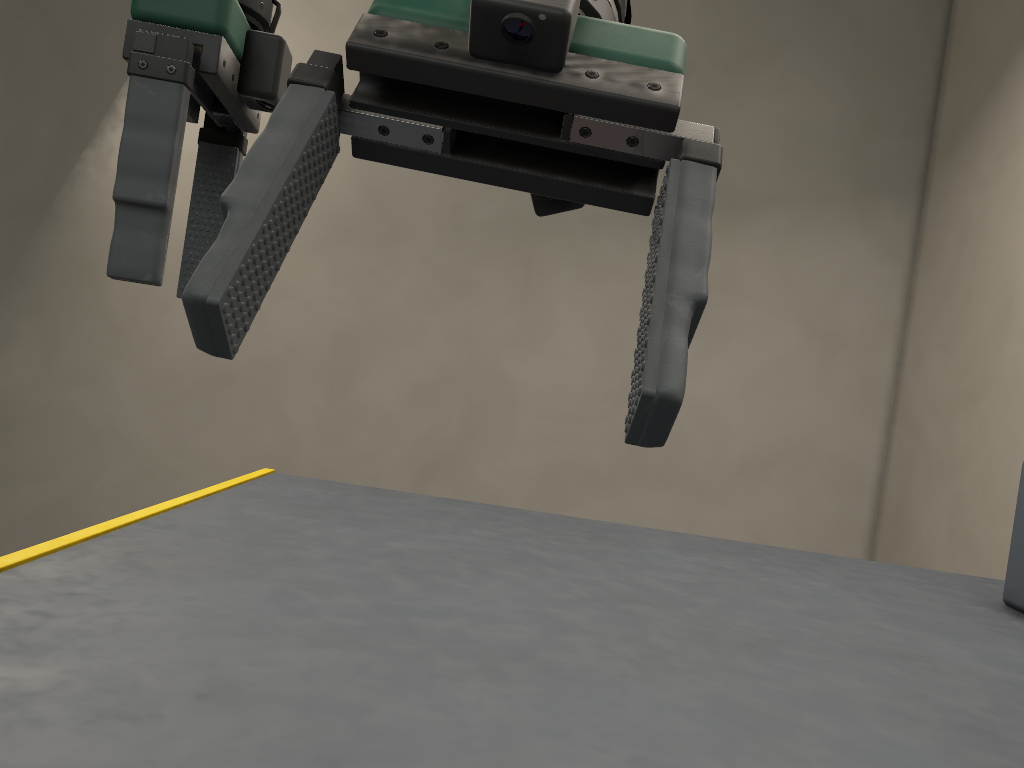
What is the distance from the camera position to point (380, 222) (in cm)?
312.1

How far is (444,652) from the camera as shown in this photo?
0.774 metres

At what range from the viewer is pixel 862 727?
73.8 cm

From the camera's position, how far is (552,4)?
26.7cm

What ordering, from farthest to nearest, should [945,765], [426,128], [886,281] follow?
[886,281] → [945,765] → [426,128]

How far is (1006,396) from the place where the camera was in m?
2.393

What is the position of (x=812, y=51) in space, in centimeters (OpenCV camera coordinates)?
(107.4, -118.8, 310.5)

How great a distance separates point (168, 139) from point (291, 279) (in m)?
2.793

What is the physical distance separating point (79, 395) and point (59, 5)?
1407 mm

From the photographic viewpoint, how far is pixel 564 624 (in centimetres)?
92.4

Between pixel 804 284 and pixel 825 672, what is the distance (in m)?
2.424

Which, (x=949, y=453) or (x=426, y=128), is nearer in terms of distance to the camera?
(x=426, y=128)

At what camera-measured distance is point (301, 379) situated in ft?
10.251

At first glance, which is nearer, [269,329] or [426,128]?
[426,128]

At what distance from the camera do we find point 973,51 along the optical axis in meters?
2.887

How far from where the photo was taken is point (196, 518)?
3.891ft

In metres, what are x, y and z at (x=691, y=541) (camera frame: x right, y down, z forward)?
(0.336, 0.294, 1.625)

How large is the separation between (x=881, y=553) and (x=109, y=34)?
3.303 meters

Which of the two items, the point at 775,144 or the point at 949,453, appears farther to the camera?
the point at 775,144

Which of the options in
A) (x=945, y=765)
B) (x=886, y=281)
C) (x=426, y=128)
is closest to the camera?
(x=426, y=128)

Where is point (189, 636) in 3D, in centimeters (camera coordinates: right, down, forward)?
(-26.7, 20.9, 71.9)

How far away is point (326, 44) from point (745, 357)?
1876 mm

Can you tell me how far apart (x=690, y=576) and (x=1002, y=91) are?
219.0cm
